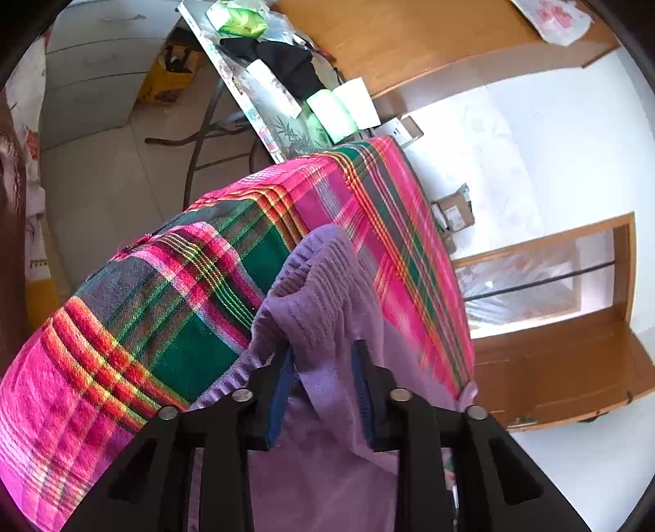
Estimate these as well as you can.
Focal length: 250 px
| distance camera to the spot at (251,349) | 0.115 metres |
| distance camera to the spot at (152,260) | 0.098 metres |
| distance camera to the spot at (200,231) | 0.119 metres |
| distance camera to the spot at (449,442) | 0.063 metres |
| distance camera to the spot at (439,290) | 0.469 metres |
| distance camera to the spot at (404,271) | 0.326 metres |
